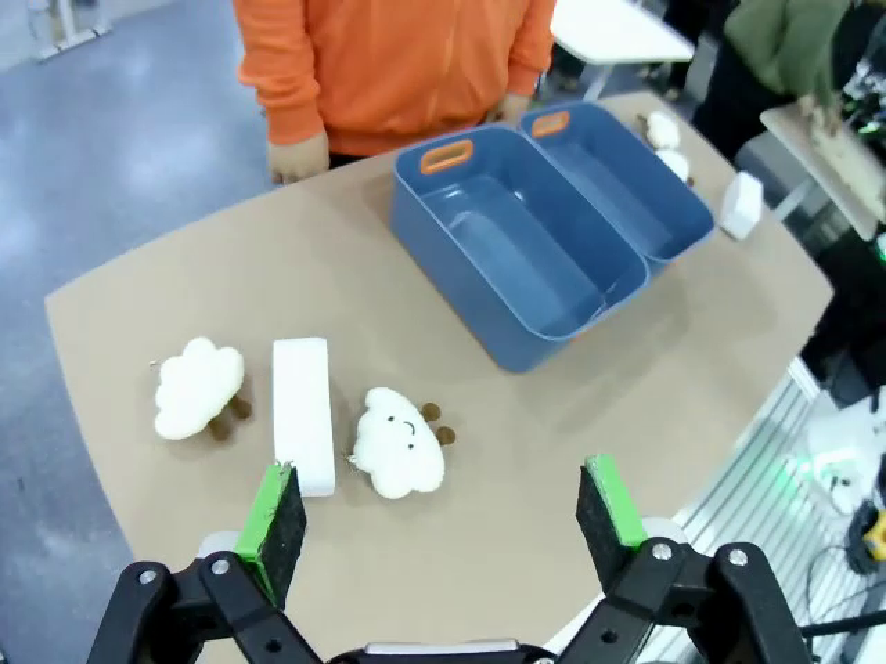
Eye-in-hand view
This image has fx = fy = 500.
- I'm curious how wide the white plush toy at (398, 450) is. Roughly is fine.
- 10 centimeters
